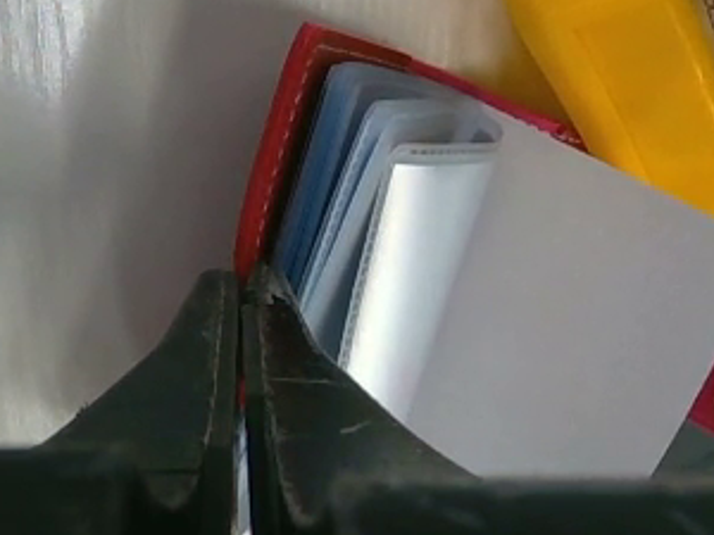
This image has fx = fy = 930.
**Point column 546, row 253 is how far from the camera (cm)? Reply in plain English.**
Point column 546, row 253 appears at a camera distance of 16.5 cm.

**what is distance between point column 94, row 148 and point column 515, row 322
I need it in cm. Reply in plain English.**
The straight-line distance between point column 94, row 148 and point column 515, row 322 is 7.9 cm.

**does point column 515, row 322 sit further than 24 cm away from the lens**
No

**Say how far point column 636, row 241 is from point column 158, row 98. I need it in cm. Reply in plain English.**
Measured in 3D, the distance from point column 636, row 241 to point column 158, row 98 is 8.4 cm.

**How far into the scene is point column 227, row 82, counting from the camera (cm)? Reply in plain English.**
The estimated depth of point column 227, row 82 from the camera is 16.7 cm.

